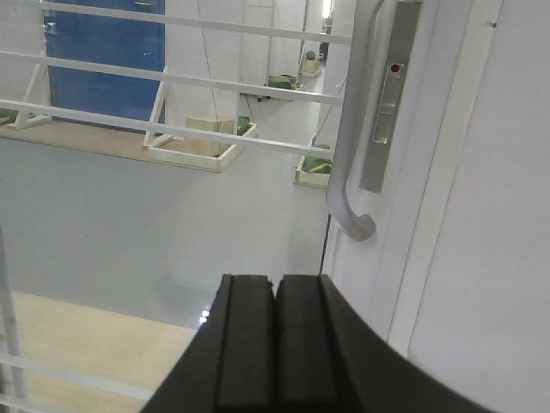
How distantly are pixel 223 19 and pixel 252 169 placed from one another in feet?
0.594

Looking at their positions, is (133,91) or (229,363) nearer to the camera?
(229,363)

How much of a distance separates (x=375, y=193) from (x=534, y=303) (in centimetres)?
25.1

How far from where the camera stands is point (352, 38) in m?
0.440

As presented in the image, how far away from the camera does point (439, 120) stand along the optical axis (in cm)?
47.7

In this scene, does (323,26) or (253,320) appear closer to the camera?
(253,320)

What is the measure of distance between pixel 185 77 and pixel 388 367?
0.485 metres

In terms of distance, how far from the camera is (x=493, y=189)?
49.8 centimetres

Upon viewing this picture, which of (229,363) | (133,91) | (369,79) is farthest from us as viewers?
(133,91)

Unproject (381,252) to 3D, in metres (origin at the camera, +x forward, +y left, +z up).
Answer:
(0.542, -0.140, -0.079)

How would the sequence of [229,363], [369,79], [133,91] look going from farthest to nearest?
[133,91], [369,79], [229,363]

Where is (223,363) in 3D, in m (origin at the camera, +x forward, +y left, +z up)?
(0.080, 0.009, -0.033)

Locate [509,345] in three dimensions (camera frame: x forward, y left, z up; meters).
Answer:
(0.563, -0.315, -0.205)

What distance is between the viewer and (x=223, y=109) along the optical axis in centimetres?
52.3

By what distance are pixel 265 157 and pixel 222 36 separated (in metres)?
0.154

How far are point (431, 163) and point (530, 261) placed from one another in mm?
178

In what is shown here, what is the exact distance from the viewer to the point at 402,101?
0.481 m

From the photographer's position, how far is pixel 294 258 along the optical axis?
0.599 m

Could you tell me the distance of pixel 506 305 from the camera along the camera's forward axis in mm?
545

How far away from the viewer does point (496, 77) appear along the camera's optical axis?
0.456m

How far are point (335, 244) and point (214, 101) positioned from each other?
0.238m

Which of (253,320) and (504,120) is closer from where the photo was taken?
(253,320)

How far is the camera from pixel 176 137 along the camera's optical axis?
544mm
